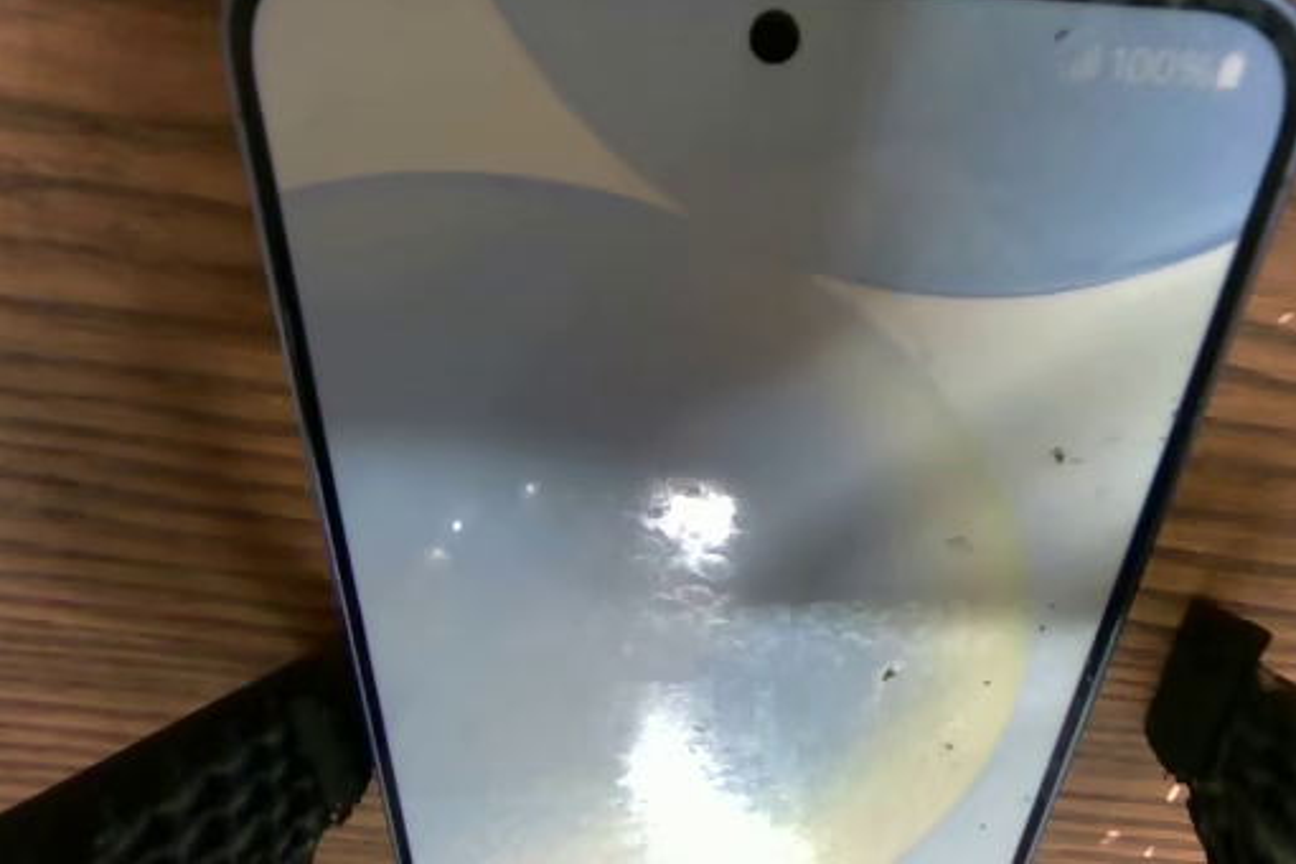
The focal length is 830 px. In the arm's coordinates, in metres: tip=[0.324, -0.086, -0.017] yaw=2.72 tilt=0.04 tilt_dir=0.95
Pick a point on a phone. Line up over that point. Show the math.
Phone: at (766, 232)
Going straight down, the gripper lands at: (724, 699)
Error right in the picture ≈ 0.003 m
Error up in the picture ≈ 0.057 m
Picture right, in the arm's axes = (cos(yaw), sin(yaw)) = (cos(2.72), sin(2.72)) = (-0.912, 0.409)
Picture up, in the arm's axes = (-sin(yaw), cos(yaw)) = (-0.409, -0.912)
Move = error right × picture right + error up × picture up = 0.003 × (-0.912, 0.409) + 0.057 × (-0.409, -0.912) = (-0.026, -0.051) m
Target = tip + move = (0.324, -0.086) + (-0.026, -0.051) = (0.298, -0.137) m
Distance to move = √((-0.026)² + (-0.051)²) = 0.057 m
Lined up before moving (within 0.02 m)? 0.057 ≥ 0.02, so no
